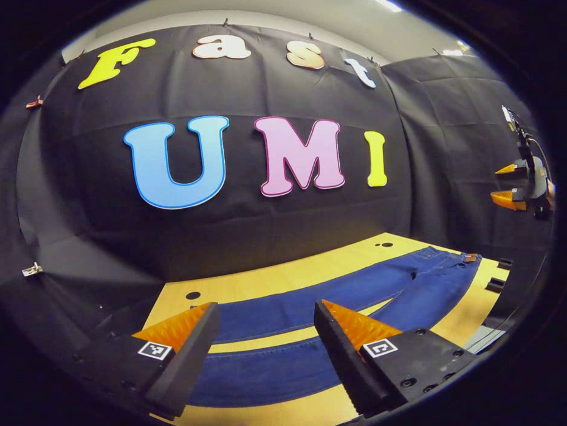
Looking through the camera, the spot at pixel (x=352, y=136) is about 26 inches away.
The picture puts the counter at (x=266, y=279) at a depth of 23 inches.
Given the spot at pixel (x=170, y=124) and the spot at pixel (x=365, y=91), the farther one from the lens is the spot at pixel (x=365, y=91).
The actual distance between the spot at pixel (x=170, y=124) and the spot at pixel (x=365, y=91) is close to 33 inches.
The camera is separated from the spot at pixel (x=236, y=140) by 20 inches.
The estimated distance from the counter at (x=266, y=279) to the spot at pixel (x=395, y=227) is 26 inches.
The estimated depth of the spot at pixel (x=322, y=333) from the camera is 4 inches.
